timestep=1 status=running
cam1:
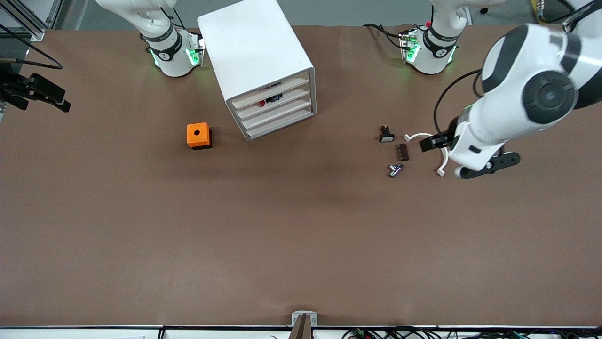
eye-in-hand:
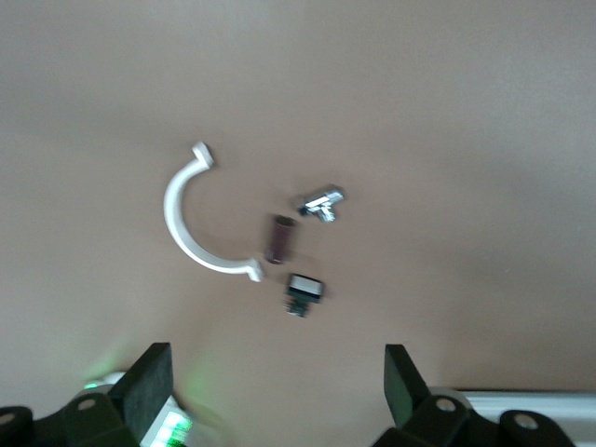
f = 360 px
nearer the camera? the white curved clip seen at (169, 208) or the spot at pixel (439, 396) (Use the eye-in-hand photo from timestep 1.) spot at pixel (439, 396)
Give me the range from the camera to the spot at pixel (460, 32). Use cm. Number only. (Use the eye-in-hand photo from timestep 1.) 38.1
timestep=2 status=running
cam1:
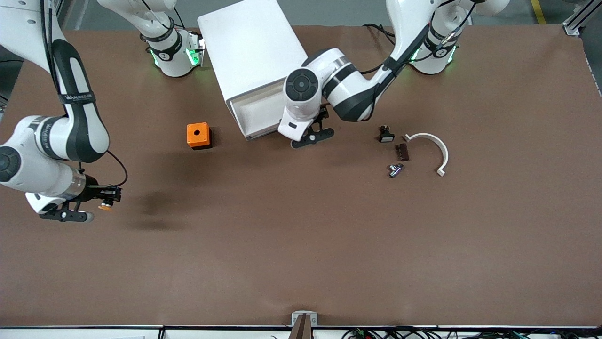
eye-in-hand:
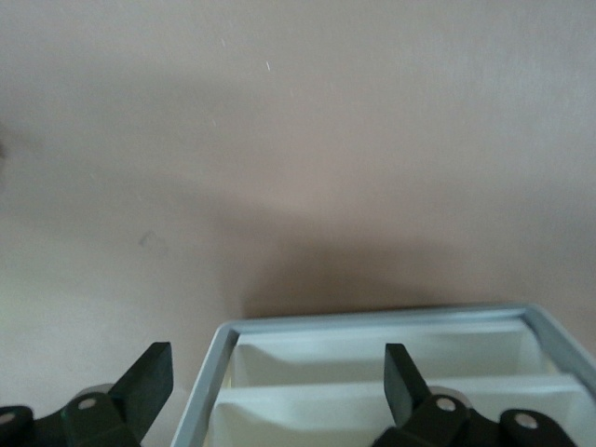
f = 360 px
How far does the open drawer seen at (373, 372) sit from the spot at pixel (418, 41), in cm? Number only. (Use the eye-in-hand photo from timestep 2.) 27.0
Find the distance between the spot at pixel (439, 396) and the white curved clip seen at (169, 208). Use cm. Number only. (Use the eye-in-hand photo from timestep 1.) 43.9
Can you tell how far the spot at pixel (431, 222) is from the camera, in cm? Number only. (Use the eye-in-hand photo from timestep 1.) 46.9
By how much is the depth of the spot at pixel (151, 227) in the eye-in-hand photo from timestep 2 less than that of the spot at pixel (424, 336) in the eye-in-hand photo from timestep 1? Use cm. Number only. 22.2
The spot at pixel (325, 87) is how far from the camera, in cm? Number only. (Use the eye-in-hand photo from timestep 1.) 41.9
